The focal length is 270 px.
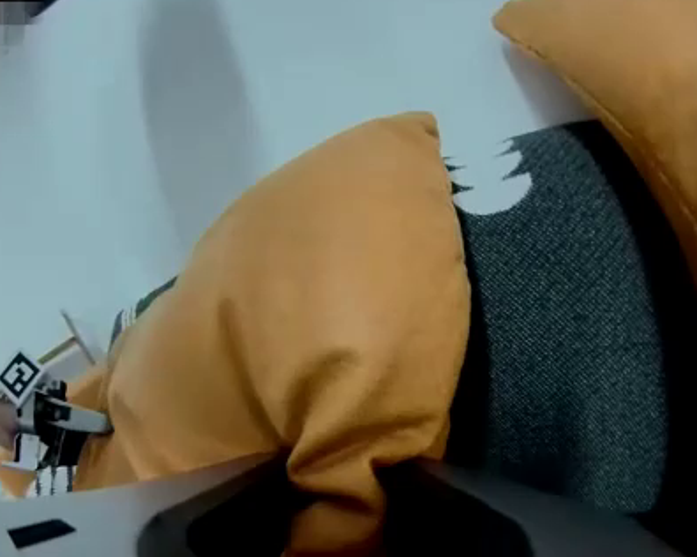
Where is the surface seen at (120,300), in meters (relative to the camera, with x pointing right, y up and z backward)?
(-0.679, -0.045, -0.650)

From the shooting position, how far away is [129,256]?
0.55 m

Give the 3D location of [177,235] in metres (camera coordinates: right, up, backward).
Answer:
(-0.305, 0.085, -0.433)

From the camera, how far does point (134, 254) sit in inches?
20.86

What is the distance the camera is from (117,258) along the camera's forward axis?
0.59 m

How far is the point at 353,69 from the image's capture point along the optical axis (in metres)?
0.24

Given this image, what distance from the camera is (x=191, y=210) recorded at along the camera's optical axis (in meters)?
0.40

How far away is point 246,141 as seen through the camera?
1.040 feet

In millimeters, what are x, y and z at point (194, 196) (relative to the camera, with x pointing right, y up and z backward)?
(-243, 137, -390)

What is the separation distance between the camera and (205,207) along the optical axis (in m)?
0.39

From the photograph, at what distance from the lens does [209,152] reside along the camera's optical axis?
350 millimetres

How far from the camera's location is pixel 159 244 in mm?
466
